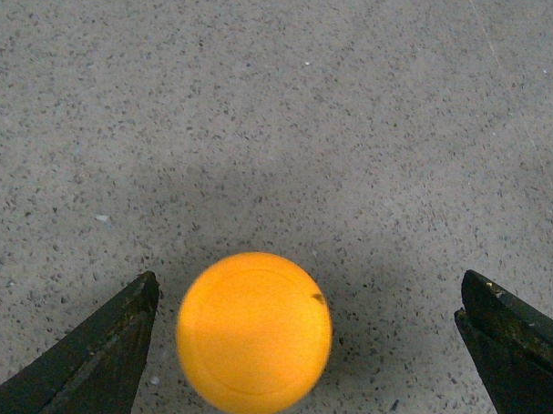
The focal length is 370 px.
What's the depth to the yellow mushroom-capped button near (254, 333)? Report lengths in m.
The distance from the camera to the yellow mushroom-capped button near (254, 333) is 0.083 m.
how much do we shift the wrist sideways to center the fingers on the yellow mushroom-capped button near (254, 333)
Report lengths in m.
Measured left/right from the fingertips, the yellow mushroom-capped button near (254, 333) sits 0.013 m left.
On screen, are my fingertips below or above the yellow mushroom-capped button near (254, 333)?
In the photo, the fingertips are above the yellow mushroom-capped button near (254, 333).
